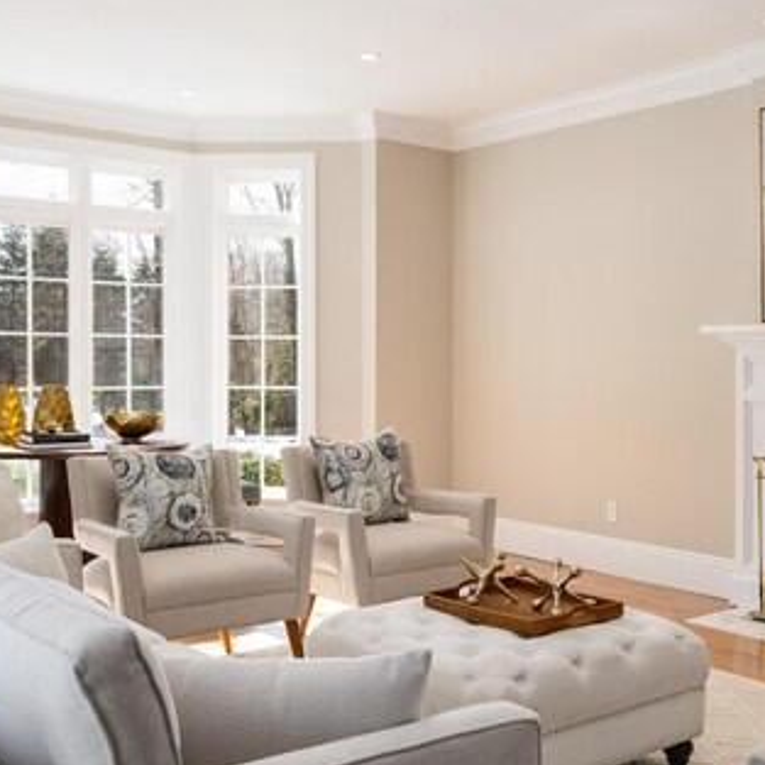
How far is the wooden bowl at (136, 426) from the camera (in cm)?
494.9
